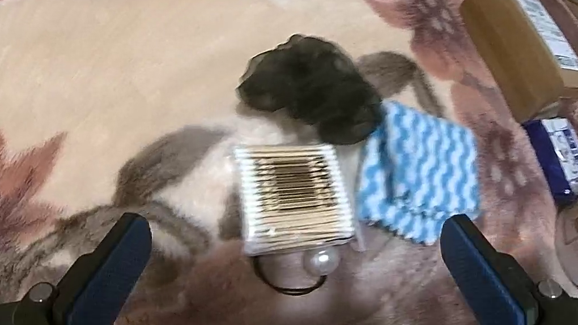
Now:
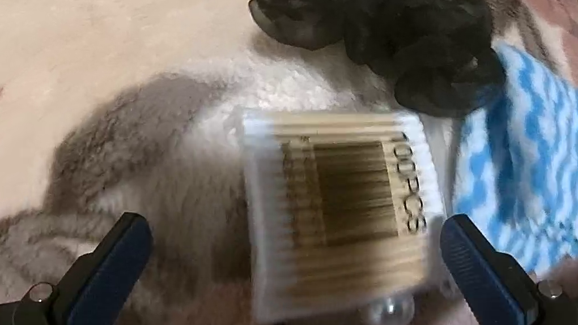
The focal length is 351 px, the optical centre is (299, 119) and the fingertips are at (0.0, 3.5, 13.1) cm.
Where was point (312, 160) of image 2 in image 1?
[272, 169]
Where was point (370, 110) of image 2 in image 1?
[304, 143]
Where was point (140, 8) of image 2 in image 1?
[162, 85]
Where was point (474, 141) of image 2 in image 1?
[370, 159]
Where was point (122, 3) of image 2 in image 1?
[149, 81]
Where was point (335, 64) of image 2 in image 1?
[284, 119]
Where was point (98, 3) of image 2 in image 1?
[130, 80]
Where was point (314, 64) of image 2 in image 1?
[272, 119]
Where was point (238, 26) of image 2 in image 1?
[228, 99]
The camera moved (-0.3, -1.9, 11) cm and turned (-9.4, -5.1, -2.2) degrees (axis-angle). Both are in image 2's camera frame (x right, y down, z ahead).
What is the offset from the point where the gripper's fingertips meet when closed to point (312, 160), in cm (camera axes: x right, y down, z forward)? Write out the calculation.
Match in image 1: (272, 169)
Lens distortion: small
Corrected for the turn = (272, 169) rotated by (9.4, 5.1, 2.2) degrees = (303, 111)
Disparity in y = 111 - 160 = -49 px
Pixels from centre = 111 - 119 = -8 px
Depth = (focal length * move down - pixels from centre * move ahead) / disparity = (351 * (-1.9) - (-8) * 11) / (-49) = (-666.9 - (-88)) / (-49) = -578.9 / (-49) = 11.8 cm
Right of the camera = (x - centre x) * depth / focal length = (312 - 299) * 11.8 / 351 = 0.4 cm
Down from the camera = (y - centre y) * depth / focal length = (160 - 119) * 11.8 / 351 = 1.4 cm
Offset = (right, down, depth) - fingertips = (0.4, 1.4, 11.8) - (0.0, 3.5, 13.1) = (0.4, -2.1, -1.3) cm
Between the fingers? no
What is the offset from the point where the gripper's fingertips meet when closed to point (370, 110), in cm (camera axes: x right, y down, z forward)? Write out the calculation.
Match in image 1: (304, 143)
Lens distortion: small
Corrected for the turn = (304, 143) rotated by (9.4, 5.1, 2.2) degrees = (336, 86)
Disparity in x = 336 - 370 = -34 px
Pixels from centre = 336 - 299 = 37 px
Depth = (focal length * move right - pixels from centre * move ahead) / disparity = (351 * (-0.3) - 37 * 11) / (-34) = (-105.3 - 407) / (-34) = -512.3 / (-34) = 15.1 cm
Right of the camera = (x - centre x) * depth / focal length = (370 - 299) * 15.1 / 351 = 3.1 cm
Down from the camera = (y - centre y) * depth / focal length = (110 - 119) * 15.1 / 351 = -0.4 cm
Offset = (right, down, depth) - fingertips = (3.1, -0.4, 15.1) - (0.0, 3.5, 13.1) = (3.1, -3.9, 2.0) cm
Between the fingers? no
